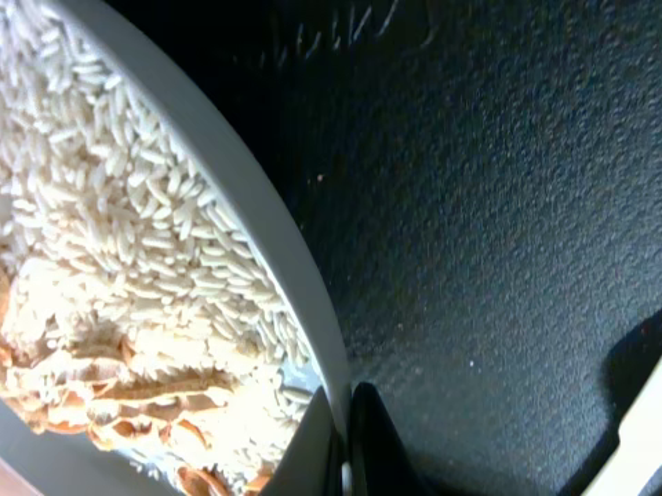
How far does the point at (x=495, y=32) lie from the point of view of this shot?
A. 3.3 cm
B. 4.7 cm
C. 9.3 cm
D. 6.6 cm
C. 9.3 cm

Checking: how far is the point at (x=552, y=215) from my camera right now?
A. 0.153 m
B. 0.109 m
B. 0.109 m

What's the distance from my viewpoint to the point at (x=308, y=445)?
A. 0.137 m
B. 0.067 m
B. 0.067 m

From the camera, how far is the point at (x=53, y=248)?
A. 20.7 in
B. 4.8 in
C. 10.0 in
B. 4.8 in

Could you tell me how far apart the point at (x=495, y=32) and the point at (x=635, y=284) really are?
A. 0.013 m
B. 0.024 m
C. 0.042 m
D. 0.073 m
D. 0.073 m

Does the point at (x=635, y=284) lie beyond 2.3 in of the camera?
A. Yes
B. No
A. Yes

